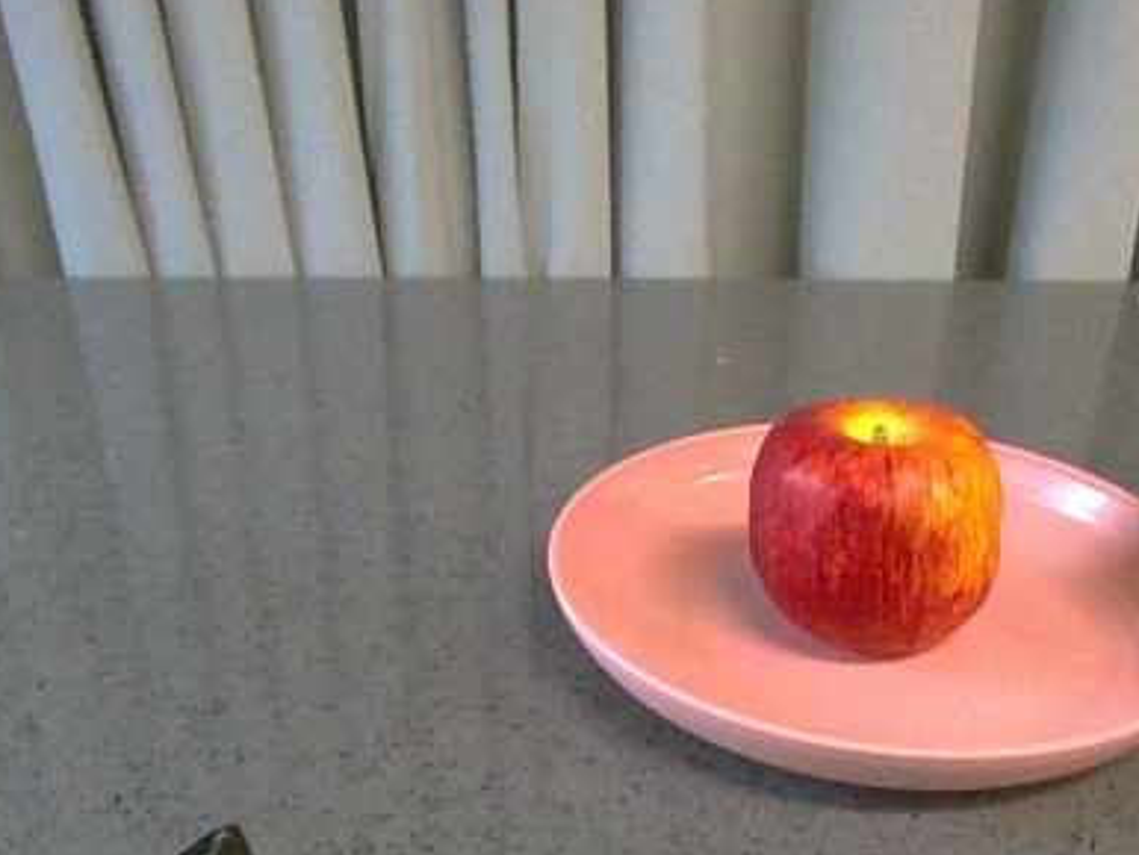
Input: I'm wondering whether the apple is less wide than 90 mm.
[a] Yes [b] No
Output: [a]
Input: How far away does the apple sit from the point where this was shot?
[a] 296 mm [b] 197 mm
Output: [a]
